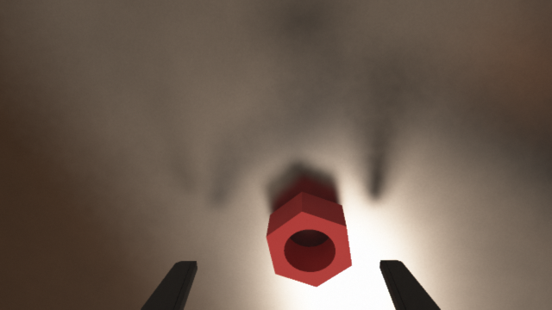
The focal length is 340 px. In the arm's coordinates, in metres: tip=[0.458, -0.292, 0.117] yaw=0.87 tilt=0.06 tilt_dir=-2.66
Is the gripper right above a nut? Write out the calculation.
Nut: pixel (304, 257)
Spot straight below the gripper: (289, 232)
Offset right in the image ≈ 0.006 m
Offset up in the image ≈ -0.008 m
Image right, in the arm's axes = (cos(yaw), sin(yaw)) = (cos(0.87), sin(0.87)) = (0.645, 0.764)
Image up, in the arm's axes = (-sin(yaw), cos(yaw)) = (-0.764, 0.645)
Move = offset right × image right + offset up × image up = 0.006 × (0.645, 0.764) + (-0.008) × (-0.764, 0.645) = (0.010, -0.001) m
New position = tip + move = (0.458, -0.292) + (0.010, -0.001) = (0.468, -0.293) m
Distance to move = √(0.010² + (-0.001)²) = 0.010 m
Lined up (within 0.02 m)? 0.010 < 0.02, so yes
